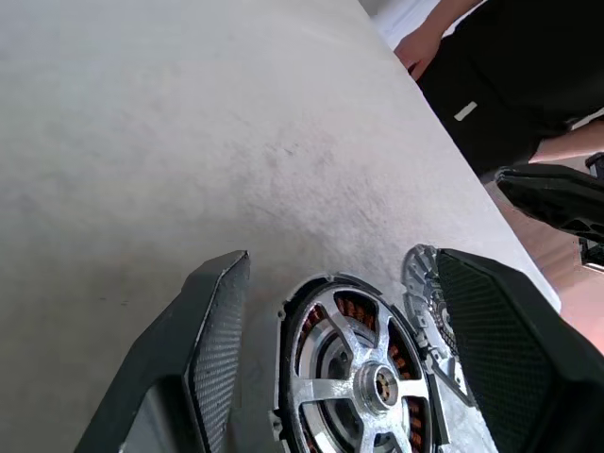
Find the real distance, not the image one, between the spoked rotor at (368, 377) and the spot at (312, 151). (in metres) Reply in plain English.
About 0.159 metres.
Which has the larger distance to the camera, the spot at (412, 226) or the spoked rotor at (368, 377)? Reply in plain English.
The spot at (412, 226) is deeper.
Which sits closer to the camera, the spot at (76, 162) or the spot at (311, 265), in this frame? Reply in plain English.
That would be the spot at (76, 162).
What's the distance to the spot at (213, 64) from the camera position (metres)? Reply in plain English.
That's 0.222 metres.
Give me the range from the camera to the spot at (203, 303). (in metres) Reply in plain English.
0.071 metres.
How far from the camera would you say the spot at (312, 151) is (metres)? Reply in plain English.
It's roughly 0.250 metres from the lens.
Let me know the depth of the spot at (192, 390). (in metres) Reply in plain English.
Estimated at 0.060 metres.
